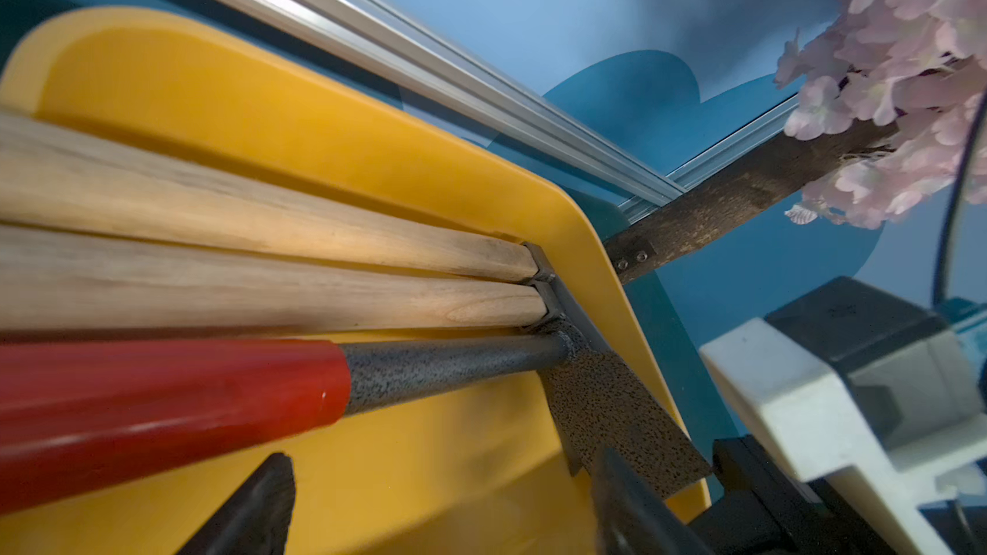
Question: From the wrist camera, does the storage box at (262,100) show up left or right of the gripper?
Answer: left

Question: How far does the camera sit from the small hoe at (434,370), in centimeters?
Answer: roughly 15.8 centimetres

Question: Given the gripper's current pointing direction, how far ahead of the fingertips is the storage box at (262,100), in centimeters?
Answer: roughly 10.8 centimetres

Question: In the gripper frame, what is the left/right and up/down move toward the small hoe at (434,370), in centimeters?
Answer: 0.2 centimetres left, 2.8 centimetres down

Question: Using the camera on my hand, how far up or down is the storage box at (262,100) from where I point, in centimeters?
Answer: 6.2 centimetres up

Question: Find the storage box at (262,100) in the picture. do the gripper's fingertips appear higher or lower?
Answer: lower

